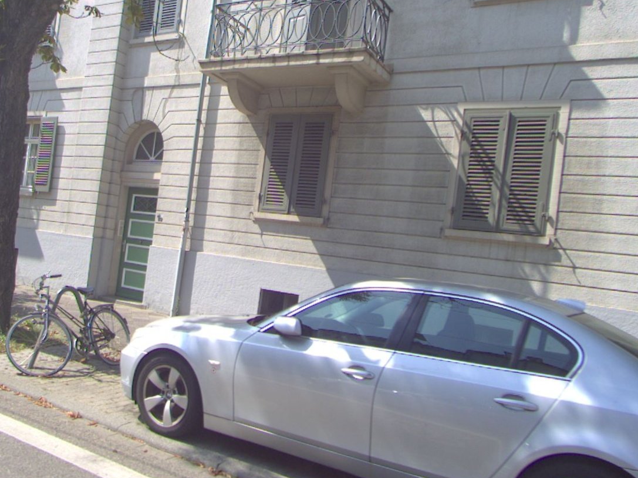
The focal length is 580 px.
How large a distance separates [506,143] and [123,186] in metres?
7.59

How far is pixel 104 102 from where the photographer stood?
11.8 meters

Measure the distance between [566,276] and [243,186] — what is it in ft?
17.4

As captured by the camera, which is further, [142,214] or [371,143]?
[142,214]

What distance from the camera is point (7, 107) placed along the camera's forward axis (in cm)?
662

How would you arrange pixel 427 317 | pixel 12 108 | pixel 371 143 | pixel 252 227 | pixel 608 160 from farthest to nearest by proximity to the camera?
pixel 252 227 > pixel 371 143 > pixel 608 160 > pixel 12 108 > pixel 427 317

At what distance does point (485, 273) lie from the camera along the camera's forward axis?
8620 mm

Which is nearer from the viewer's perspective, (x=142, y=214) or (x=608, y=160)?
(x=608, y=160)

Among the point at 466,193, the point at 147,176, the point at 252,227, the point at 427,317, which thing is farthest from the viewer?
the point at 147,176

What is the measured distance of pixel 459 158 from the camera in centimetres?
887

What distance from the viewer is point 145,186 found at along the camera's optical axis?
1173 centimetres

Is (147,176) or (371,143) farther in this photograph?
(147,176)

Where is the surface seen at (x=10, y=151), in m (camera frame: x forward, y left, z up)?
(6.64, 3.75, 1.04)

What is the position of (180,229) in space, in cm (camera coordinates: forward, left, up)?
(1096, 268, 18)

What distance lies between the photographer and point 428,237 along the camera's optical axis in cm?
900

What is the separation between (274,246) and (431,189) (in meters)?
2.77

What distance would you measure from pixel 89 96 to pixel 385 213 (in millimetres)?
7055

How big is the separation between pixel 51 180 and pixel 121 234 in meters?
2.08

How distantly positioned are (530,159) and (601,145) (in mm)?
846

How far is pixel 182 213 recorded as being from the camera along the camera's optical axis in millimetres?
11002

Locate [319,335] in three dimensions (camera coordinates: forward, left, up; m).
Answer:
(4.20, 0.01, -0.67)

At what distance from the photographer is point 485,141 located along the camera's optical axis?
879 cm

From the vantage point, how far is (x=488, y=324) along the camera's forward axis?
146 inches
